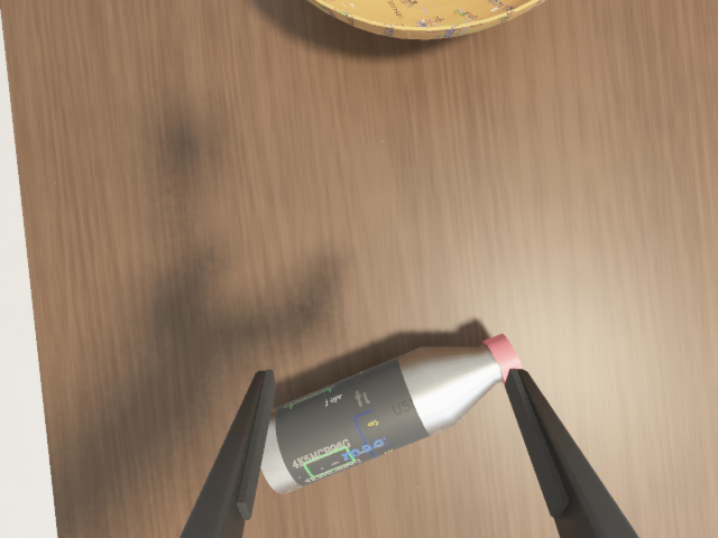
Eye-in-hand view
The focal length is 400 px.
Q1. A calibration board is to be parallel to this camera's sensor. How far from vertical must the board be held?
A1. 86°

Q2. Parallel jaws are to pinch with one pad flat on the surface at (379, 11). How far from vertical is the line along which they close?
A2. 40°

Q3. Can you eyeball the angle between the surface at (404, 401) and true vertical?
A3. 76°

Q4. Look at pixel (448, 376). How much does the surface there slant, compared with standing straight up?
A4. 58°

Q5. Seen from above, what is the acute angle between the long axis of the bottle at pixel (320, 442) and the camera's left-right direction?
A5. 24°

